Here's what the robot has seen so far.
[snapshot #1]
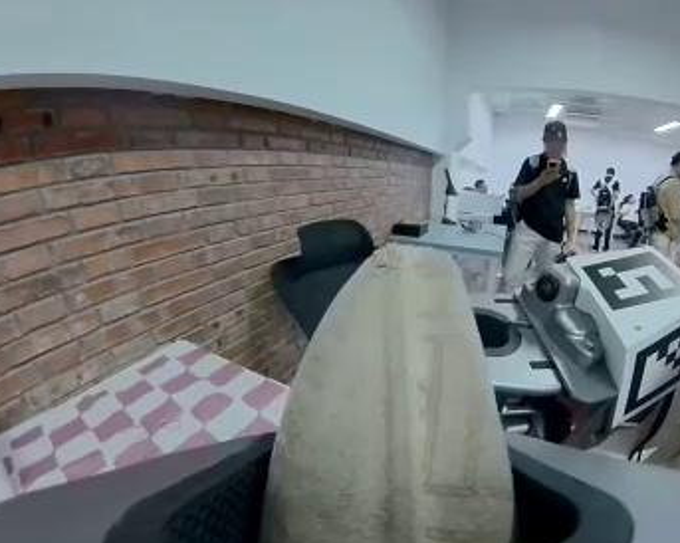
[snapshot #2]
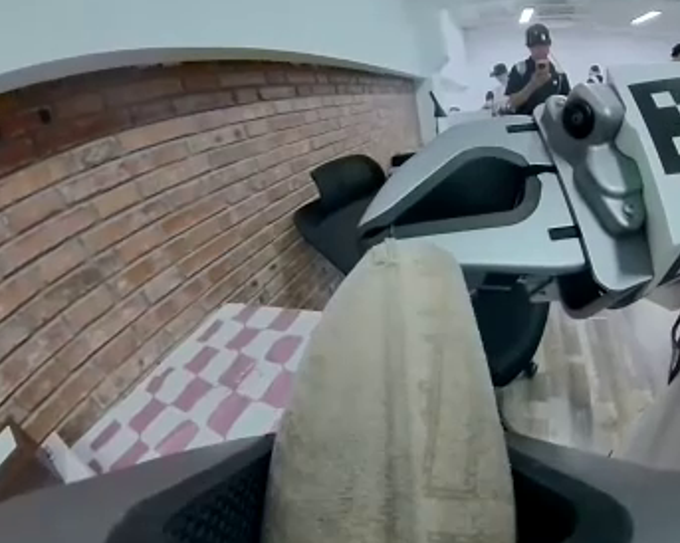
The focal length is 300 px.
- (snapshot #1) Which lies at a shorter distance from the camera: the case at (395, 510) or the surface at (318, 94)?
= case at (395, 510)
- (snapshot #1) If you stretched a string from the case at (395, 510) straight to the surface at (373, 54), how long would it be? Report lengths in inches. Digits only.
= 67.5
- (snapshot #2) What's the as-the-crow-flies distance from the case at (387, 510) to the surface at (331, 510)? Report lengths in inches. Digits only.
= 0.6
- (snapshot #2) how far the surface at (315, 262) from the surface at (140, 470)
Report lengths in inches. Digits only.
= 48.8
